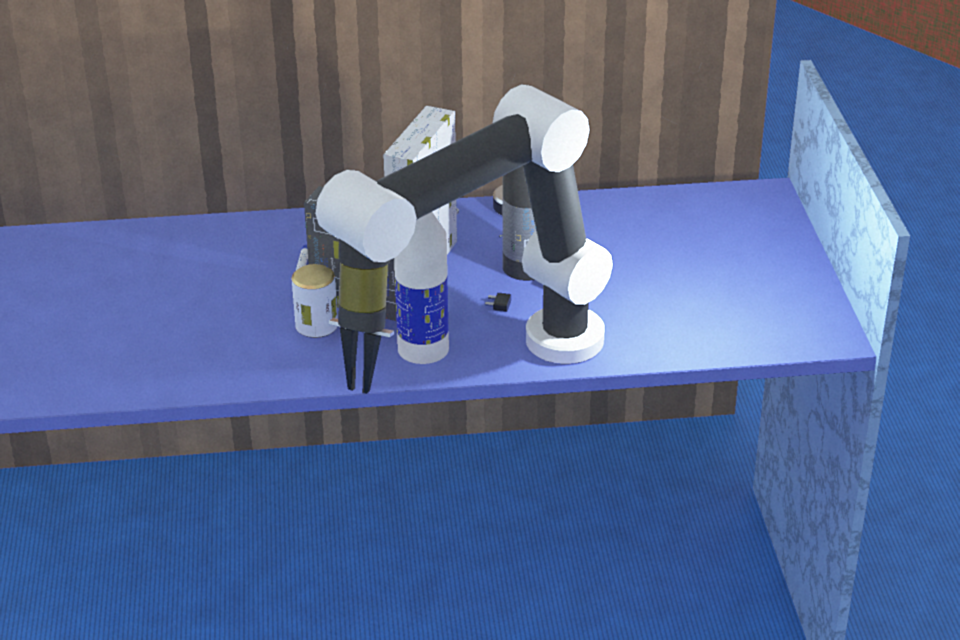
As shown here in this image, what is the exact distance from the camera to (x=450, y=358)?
302.0cm

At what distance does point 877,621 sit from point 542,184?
1.40 meters

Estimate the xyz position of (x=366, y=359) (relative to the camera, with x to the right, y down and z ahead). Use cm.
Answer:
(-17.4, 6.0, 270.0)

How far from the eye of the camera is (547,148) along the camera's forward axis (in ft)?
8.87

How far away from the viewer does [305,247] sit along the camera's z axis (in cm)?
327.6

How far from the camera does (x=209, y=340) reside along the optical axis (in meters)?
3.07

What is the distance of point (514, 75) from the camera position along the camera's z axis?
3.61 m

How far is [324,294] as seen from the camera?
118.90 inches

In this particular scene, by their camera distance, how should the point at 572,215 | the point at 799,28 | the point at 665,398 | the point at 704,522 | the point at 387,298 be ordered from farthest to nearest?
the point at 799,28
the point at 665,398
the point at 704,522
the point at 387,298
the point at 572,215

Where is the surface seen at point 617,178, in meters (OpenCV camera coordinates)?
(0.295, -0.303, 3.785)

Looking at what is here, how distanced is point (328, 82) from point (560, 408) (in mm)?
1017

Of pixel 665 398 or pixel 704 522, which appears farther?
pixel 665 398

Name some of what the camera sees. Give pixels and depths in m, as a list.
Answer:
- bottle (423, 294): 2.925 m
- charger (500, 302): 3.122 m

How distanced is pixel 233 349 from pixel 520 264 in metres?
0.54

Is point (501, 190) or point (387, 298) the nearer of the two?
point (387, 298)

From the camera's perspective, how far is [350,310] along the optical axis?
2653mm

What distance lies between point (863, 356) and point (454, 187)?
82.5cm

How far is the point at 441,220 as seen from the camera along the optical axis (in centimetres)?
321.1
